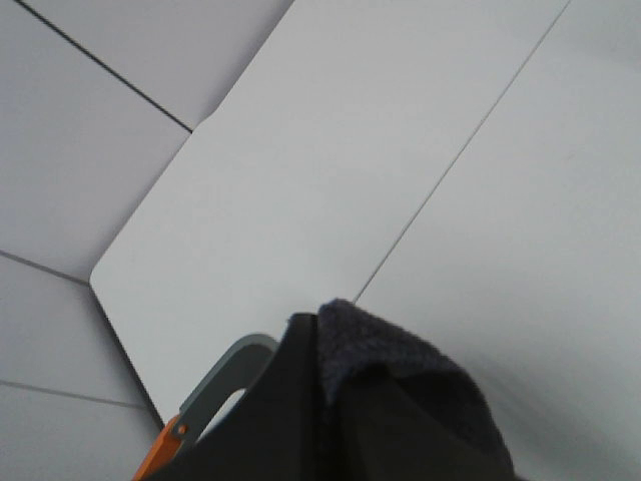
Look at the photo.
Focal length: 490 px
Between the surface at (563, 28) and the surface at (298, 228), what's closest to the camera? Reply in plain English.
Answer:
The surface at (563, 28), it seems.
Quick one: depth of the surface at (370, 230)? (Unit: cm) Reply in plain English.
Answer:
I'd say 70.5 cm.
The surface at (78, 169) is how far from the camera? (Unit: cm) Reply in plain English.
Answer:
Approximately 92.0 cm.
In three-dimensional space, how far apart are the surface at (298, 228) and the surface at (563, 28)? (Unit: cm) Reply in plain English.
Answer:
It's about 46.3 cm.
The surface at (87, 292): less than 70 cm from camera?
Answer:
no
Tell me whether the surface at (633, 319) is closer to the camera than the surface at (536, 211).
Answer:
yes
